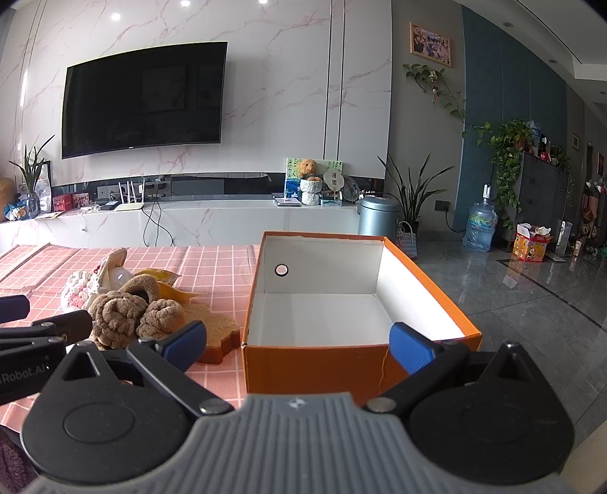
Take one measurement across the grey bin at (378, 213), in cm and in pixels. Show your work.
Real size ≈ 21.9 cm
Edge pixels: (359, 214), (396, 220)
Apparent size = √((396 - 359)² + (220 - 214)²) = 37 px
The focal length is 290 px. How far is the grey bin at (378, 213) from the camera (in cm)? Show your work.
Distance from the camera = focal length · real size / apparent size = 290 · 21.9 / 37 = 171.6 cm
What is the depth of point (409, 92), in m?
1.789
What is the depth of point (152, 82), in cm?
136.2
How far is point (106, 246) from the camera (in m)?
1.524
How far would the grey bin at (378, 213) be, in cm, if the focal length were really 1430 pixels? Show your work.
Distance from the camera = focal length · real size / apparent size = 1430 · 21.9 / 37 = 846.4 cm
